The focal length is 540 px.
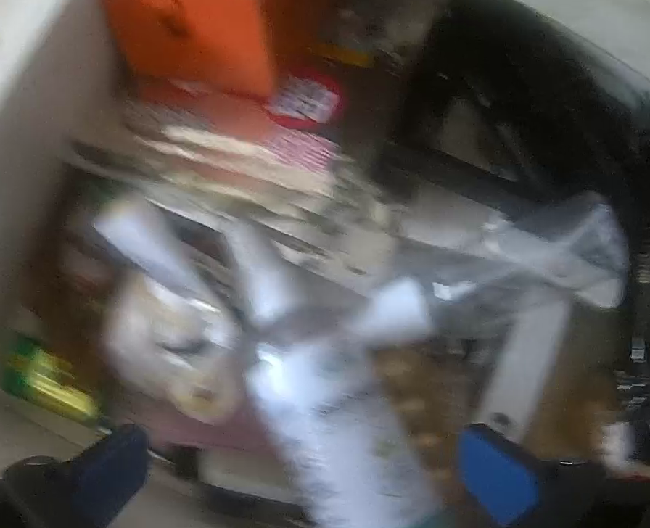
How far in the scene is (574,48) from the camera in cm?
20.8

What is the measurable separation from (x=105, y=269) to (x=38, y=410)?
60mm

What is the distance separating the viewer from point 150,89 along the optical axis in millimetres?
179

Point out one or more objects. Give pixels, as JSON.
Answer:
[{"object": "clear plastic bag", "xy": [547, 252]}, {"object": "white tube", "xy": [350, 441]}, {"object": "orange box", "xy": [197, 12]}]

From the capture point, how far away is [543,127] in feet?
0.646

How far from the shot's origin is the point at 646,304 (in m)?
0.171

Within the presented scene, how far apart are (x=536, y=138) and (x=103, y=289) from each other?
0.568 feet

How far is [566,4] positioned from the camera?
0.116 metres

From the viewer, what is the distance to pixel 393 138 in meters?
0.187

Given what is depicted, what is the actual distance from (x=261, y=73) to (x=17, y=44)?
0.078 meters

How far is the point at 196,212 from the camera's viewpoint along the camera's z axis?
0.165 meters

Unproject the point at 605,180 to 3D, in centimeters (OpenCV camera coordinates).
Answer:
(10.9, -3.4, 18.9)

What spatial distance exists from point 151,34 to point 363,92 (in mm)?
77

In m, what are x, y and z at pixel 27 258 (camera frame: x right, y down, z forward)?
(-0.112, -0.004, 0.183)

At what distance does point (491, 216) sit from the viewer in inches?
7.38
